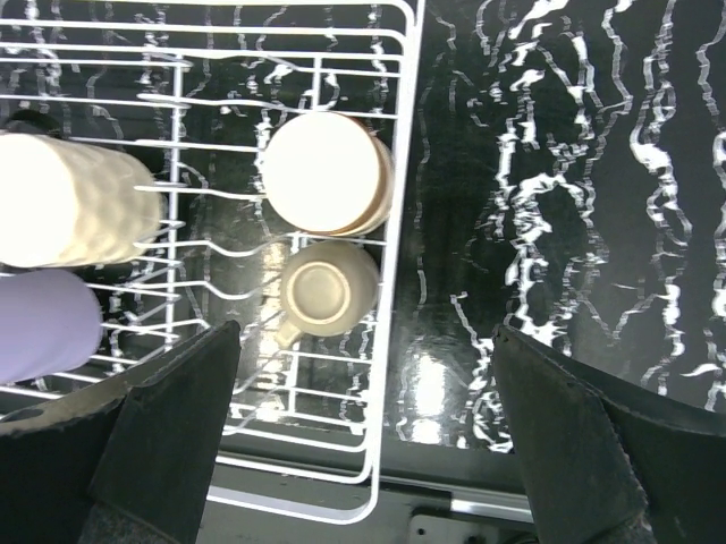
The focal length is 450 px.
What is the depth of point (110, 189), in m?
0.30
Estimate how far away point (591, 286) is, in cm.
32.7
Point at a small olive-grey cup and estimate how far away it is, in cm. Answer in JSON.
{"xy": [327, 289], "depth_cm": 27.7}
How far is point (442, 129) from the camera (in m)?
0.33
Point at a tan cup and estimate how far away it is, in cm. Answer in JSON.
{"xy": [327, 172], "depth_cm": 23.9}
